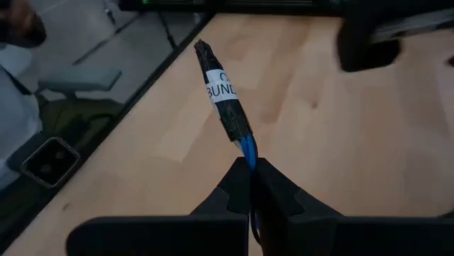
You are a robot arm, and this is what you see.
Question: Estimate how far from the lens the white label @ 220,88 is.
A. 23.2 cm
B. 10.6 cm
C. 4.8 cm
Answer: B

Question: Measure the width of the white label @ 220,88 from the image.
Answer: 1.2 cm.

